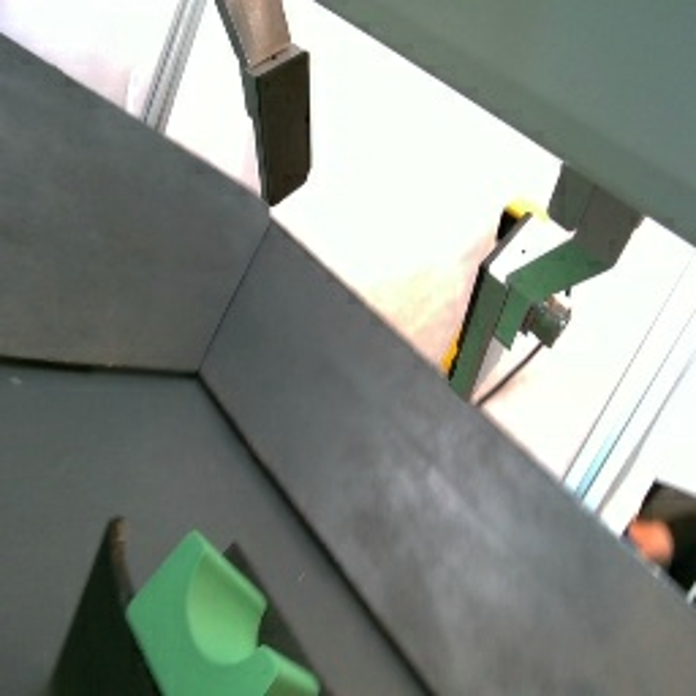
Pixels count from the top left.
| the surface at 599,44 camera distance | 5.7 cm |
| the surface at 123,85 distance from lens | 91.8 cm |
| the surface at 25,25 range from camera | 77.1 cm |
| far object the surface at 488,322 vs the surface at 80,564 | the surface at 80,564 |
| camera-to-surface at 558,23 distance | 6.0 cm |
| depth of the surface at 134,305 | 42.7 cm |
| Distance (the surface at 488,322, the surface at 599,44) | 5.7 cm |
